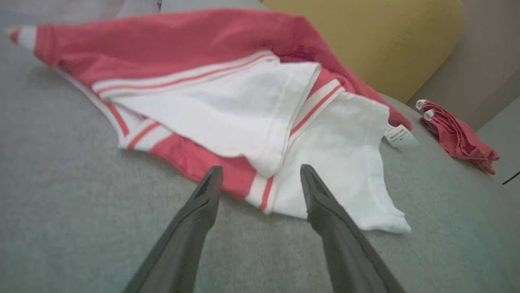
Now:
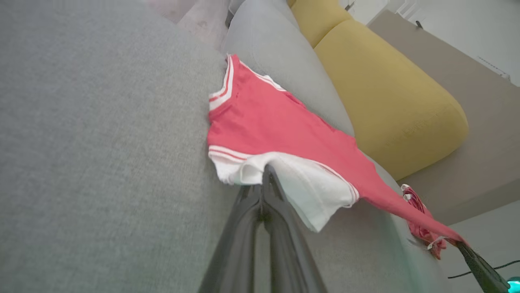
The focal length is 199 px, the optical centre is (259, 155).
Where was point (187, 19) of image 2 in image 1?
hidden
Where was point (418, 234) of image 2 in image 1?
[460, 154]
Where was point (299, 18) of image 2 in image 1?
out of view
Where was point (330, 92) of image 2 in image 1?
hidden
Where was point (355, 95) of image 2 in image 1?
[323, 28]
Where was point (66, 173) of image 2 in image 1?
out of view
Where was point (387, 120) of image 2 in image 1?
[369, 38]
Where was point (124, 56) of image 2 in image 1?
out of view
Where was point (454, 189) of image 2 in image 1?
[474, 86]
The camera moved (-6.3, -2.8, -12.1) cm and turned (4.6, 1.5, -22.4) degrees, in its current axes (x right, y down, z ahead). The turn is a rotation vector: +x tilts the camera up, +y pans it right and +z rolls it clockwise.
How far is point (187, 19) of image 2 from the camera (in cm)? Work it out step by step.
Match in image 1: hidden, so can't triangulate
Depth by eye ~ 119.0 cm
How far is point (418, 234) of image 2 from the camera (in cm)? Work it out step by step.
Match in image 1: (460, 154)
Lens distortion: too large to triangulate
Depth by eye ~ 45.4 cm
